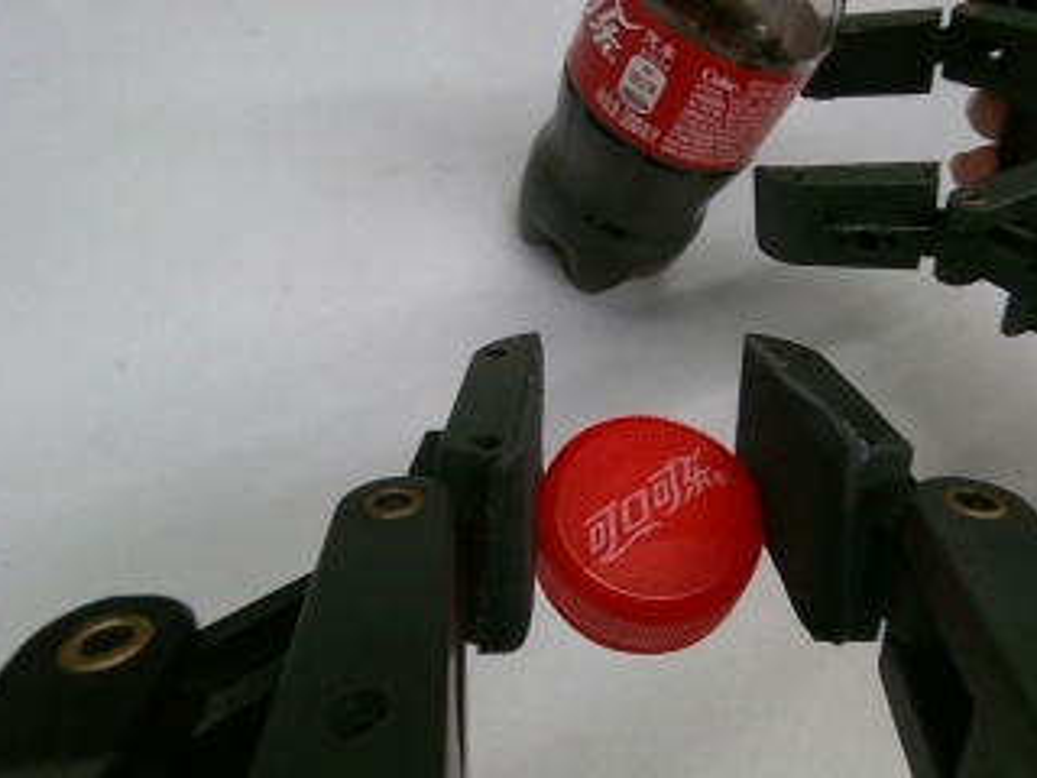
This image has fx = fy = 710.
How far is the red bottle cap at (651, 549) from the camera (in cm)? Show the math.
Real size: about 3.1 cm
Edge pixels: (651, 416), (651, 653)
Size in the image = 653 - 416 = 237 px
Distance = focal length * real size / size in the image = 710 * 3.1 / 237 = 9.3 cm
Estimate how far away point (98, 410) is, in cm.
17.0
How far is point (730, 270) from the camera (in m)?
0.273
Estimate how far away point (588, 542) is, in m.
0.088
